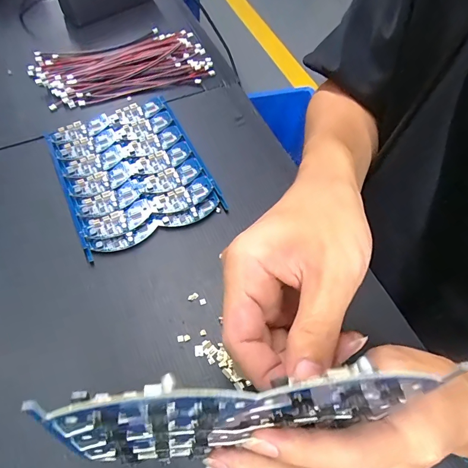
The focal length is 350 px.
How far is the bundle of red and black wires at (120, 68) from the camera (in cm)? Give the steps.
Opposite edges: (35, 83), (205, 50)
Physical span ≈ 21.9 cm
Span in pixels = √((205 - 35)² + (83 - 50)²) = 173 px
Depth = focal length × physical span / span in pixels = 350 × 21.9 / 173 = 44.3 cm
